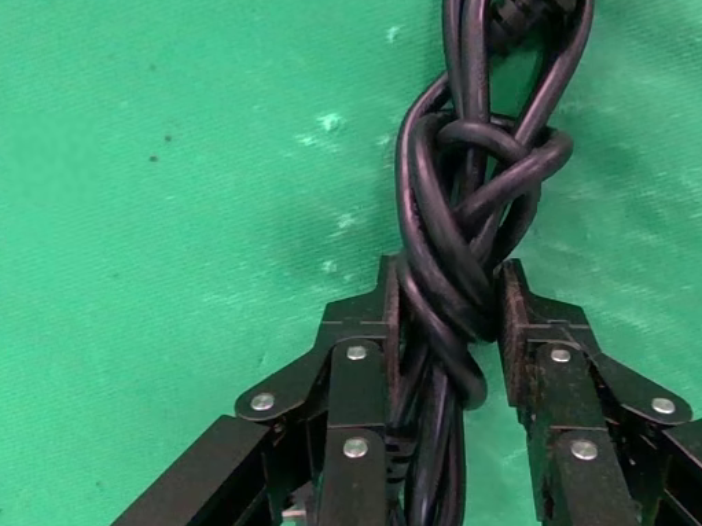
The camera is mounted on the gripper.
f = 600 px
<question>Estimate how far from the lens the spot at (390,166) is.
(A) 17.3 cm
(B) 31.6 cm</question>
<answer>(A)</answer>
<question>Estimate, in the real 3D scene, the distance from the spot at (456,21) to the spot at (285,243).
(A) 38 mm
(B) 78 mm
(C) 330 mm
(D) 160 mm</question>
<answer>(B)</answer>
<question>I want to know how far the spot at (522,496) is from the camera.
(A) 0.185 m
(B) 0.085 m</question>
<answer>(A)</answer>
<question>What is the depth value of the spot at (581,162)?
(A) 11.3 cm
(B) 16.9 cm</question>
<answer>(B)</answer>
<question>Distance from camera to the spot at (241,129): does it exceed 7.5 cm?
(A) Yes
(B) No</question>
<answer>(A)</answer>
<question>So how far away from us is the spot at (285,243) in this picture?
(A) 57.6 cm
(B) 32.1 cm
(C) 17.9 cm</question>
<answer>(C)</answer>
